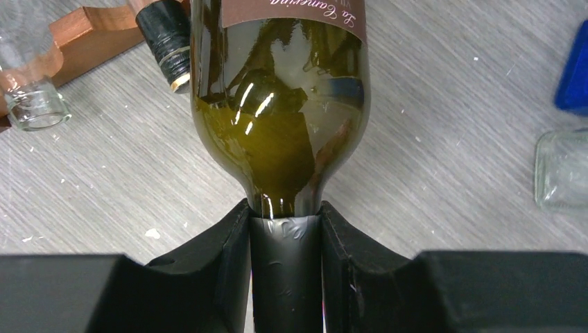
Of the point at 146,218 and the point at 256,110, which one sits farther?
the point at 146,218

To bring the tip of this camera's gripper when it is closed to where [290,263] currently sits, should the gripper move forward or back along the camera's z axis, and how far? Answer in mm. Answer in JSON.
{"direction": "back", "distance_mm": 45}

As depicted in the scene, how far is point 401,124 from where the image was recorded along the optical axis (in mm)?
204

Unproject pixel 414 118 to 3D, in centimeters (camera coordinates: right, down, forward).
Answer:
(8.4, -3.5, 20.3)

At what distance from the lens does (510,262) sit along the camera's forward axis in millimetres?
33

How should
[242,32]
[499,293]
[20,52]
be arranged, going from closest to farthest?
[499,293] → [242,32] → [20,52]

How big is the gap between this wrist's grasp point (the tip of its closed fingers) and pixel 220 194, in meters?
0.084

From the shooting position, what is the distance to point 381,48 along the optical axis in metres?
0.202

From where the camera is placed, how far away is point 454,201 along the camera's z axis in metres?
0.203

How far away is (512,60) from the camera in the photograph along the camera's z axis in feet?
0.638

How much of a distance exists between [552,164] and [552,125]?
0.025m

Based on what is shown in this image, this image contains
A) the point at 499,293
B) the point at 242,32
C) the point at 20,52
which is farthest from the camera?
the point at 20,52

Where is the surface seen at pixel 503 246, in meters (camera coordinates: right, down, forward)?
(0.144, 0.052, 0.202)

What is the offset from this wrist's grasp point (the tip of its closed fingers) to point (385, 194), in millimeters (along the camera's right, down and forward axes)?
(69, -1, 58)

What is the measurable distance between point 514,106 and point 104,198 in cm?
29.9

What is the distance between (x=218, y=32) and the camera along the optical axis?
0.102 metres

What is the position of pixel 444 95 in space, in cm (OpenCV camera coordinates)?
(10.3, -5.0, 20.0)

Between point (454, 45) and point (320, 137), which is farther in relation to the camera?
point (454, 45)

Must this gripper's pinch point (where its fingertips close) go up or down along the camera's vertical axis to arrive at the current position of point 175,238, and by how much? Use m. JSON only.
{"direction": "down", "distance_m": 0.034}

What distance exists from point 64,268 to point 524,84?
250 millimetres

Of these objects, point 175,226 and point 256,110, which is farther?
point 175,226

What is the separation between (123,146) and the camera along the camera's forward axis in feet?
0.734

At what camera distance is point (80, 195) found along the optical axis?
0.230 meters

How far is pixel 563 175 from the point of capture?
194mm

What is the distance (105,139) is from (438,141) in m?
0.241

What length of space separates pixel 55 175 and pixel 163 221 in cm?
9.4

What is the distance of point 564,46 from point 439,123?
3.54 inches
